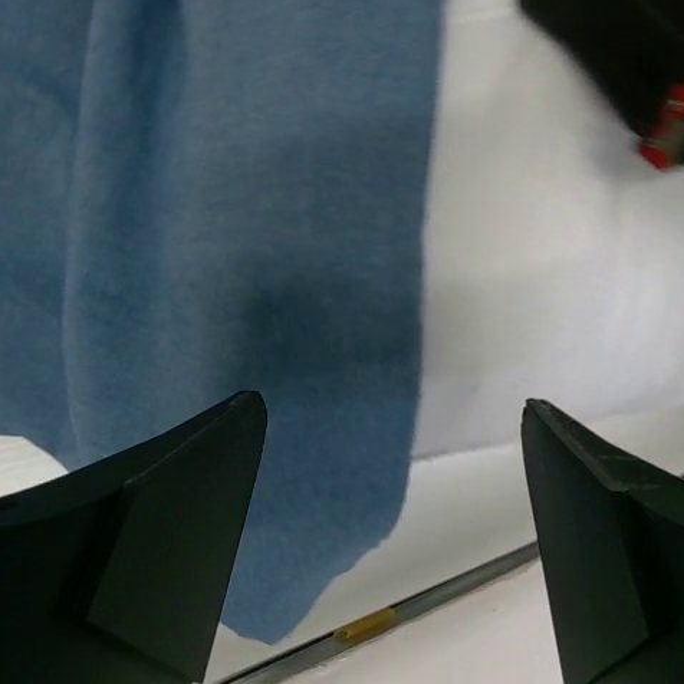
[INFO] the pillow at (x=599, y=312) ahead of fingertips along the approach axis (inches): 2
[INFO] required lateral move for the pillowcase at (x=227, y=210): left
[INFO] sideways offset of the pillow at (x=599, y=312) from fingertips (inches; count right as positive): 3
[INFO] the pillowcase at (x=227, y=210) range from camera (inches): 7
